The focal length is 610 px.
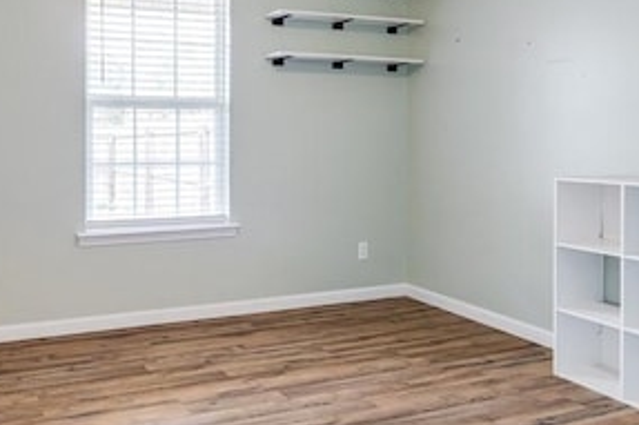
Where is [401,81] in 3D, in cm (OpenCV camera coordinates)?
(57, -98, 461)

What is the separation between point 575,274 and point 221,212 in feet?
6.45

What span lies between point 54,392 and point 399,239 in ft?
9.04

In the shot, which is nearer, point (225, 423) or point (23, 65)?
point (225, 423)

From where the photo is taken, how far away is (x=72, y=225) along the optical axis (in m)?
3.42

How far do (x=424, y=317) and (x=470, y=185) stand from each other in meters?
0.91

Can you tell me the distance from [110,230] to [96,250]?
14 cm

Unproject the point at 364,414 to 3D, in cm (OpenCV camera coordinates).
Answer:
(15, 84, 286)

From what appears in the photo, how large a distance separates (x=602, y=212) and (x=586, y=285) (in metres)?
0.39

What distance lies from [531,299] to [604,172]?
871mm

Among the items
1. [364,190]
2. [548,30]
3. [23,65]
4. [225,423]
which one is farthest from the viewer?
[364,190]

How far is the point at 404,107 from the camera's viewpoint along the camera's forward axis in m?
4.65

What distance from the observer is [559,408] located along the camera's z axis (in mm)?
3119

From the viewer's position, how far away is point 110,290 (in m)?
3.60

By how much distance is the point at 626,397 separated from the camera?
3.26 meters

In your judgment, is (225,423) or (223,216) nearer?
(225,423)

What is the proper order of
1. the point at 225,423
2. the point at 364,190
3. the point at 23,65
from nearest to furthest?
1. the point at 225,423
2. the point at 23,65
3. the point at 364,190

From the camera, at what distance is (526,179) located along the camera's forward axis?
13.0ft

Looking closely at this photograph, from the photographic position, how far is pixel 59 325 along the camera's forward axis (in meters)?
3.45

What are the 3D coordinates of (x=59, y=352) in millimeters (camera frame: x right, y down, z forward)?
(-1414, 764, 3205)

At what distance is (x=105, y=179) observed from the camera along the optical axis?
3525 millimetres

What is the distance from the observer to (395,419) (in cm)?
285

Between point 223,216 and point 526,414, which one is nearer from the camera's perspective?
point 526,414
